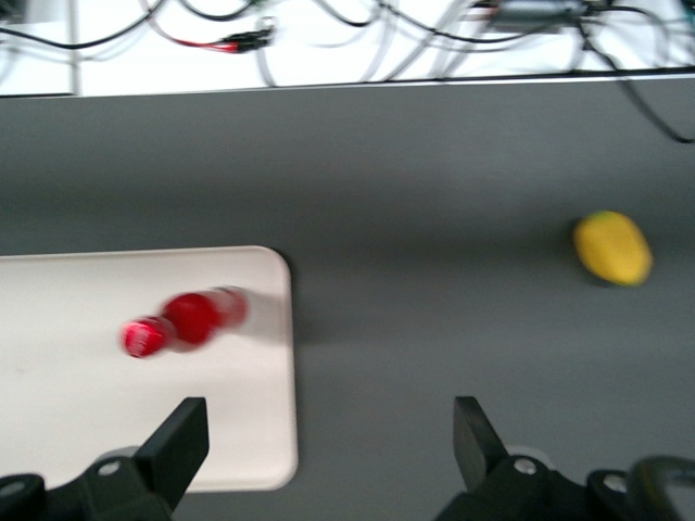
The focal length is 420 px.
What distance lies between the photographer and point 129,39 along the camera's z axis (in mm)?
474

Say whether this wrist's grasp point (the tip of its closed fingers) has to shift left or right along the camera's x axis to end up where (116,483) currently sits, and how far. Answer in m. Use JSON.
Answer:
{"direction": "left", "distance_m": 0.043}

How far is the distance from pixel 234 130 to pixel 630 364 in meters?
0.520

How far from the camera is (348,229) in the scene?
0.469 metres

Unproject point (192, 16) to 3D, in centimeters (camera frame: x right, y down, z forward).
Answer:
(-18.3, -28.0, 47.4)

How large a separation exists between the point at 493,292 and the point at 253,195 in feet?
0.952

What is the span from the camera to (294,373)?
46.7cm

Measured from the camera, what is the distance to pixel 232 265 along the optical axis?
46.6 cm

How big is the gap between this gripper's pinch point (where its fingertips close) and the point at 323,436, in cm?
34.3

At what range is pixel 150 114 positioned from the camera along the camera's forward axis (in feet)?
1.540

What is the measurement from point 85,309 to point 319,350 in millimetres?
267

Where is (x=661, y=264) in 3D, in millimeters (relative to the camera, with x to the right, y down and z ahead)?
(352, 4, 471)

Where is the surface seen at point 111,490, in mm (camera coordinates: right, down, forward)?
(-53, 50, 91)

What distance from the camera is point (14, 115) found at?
46.8 centimetres

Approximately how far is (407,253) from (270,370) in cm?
20.1

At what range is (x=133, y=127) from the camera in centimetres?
46.9

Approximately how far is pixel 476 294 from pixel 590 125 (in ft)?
0.767

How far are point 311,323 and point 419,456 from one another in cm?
19.2

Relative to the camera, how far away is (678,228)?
47.2cm

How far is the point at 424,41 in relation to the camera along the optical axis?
475mm

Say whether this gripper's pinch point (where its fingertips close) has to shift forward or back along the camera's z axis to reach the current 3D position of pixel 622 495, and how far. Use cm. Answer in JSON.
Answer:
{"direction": "back", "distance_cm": 7.1}

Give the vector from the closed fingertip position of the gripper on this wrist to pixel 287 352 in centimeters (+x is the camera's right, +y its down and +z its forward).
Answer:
(-6.3, 4.8, 31.1)
